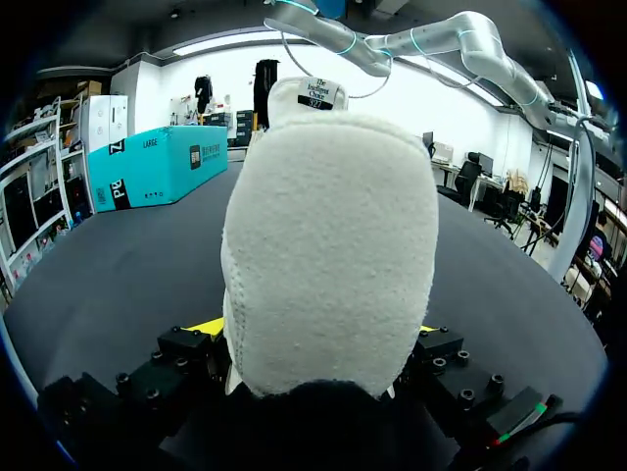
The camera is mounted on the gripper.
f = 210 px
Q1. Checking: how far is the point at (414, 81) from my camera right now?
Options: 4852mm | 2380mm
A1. 2380mm

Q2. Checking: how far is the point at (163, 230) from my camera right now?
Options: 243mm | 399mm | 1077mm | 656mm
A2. 243mm

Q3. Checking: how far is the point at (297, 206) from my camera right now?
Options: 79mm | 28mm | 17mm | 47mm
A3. 47mm

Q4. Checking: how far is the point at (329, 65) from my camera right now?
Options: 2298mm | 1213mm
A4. 2298mm

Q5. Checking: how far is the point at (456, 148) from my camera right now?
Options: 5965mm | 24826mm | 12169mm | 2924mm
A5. 2924mm

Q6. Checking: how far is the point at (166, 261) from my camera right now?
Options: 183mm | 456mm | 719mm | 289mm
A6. 183mm

